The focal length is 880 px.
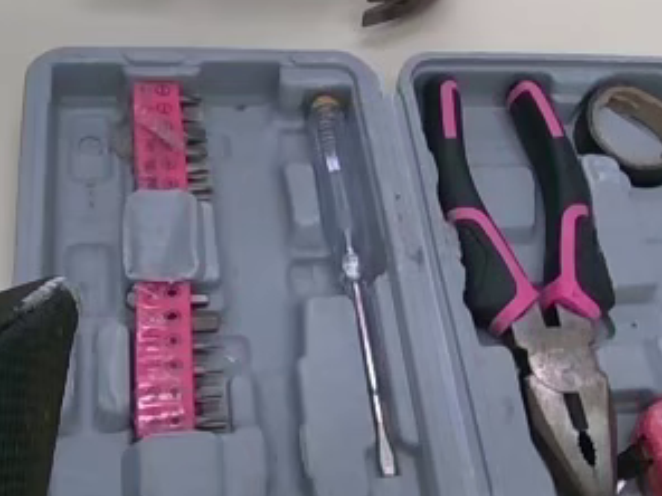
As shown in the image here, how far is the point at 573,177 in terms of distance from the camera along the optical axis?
0.298 m

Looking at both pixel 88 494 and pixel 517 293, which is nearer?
pixel 88 494

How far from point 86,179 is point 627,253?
0.596 ft

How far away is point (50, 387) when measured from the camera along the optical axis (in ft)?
0.304

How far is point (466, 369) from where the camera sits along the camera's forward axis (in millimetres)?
257

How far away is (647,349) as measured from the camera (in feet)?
0.903

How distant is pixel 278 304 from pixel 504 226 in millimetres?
82

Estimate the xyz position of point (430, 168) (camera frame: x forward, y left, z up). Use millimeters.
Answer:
(295, -34, 27)

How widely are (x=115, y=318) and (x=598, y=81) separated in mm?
197

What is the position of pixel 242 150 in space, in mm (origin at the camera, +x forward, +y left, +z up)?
(296, 30, 33)

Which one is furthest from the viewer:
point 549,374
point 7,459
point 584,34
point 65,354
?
point 584,34

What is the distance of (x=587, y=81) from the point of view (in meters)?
0.325

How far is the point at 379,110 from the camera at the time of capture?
0.983 ft

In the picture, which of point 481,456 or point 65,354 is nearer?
point 65,354

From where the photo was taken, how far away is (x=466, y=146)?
308mm

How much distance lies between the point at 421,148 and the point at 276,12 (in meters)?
0.095

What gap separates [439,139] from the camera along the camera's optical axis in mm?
299
